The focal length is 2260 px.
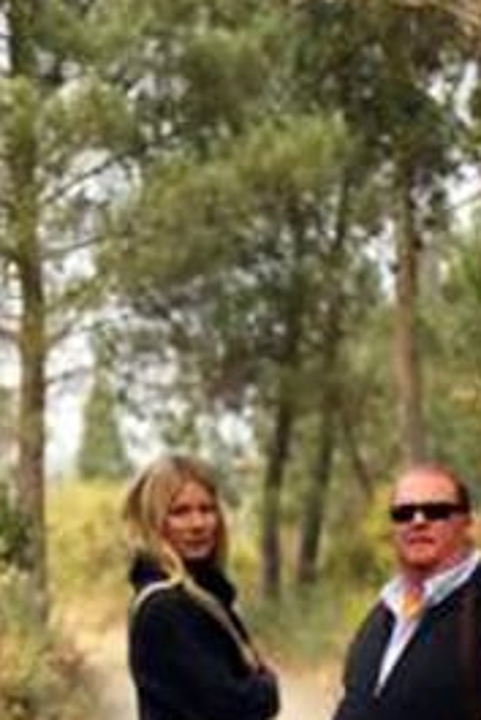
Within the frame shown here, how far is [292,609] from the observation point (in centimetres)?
4003

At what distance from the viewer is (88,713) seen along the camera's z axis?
81.9ft

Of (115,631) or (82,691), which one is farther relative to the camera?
(115,631)

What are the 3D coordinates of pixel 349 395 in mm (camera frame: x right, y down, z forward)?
(2110, 686, 43829)

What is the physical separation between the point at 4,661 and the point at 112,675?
49.4ft

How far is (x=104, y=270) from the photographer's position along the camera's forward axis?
101 ft

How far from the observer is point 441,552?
5.67 m

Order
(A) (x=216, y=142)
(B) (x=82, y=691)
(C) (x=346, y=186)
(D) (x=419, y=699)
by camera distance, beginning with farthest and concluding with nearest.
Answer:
(C) (x=346, y=186)
(A) (x=216, y=142)
(B) (x=82, y=691)
(D) (x=419, y=699)

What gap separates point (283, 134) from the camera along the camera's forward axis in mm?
31656

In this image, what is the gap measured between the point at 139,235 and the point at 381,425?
67.4 ft

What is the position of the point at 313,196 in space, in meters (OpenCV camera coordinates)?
(1.25, -2.77, 38.67)

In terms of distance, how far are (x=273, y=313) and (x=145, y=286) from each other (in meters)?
9.84

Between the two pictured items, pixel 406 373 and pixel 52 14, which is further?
pixel 406 373

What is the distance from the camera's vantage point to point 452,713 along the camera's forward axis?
546cm

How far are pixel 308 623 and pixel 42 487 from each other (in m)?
7.52

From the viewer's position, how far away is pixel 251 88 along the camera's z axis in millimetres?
32215

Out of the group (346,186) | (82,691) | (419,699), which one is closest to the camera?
(419,699)

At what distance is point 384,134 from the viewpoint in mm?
37561

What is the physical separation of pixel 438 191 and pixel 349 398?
6.40 m

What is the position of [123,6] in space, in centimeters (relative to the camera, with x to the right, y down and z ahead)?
(-155, -468, 3029)

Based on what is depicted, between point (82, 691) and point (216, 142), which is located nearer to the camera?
point (82, 691)

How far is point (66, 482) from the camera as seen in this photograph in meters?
57.9

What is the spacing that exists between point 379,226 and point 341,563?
247 inches
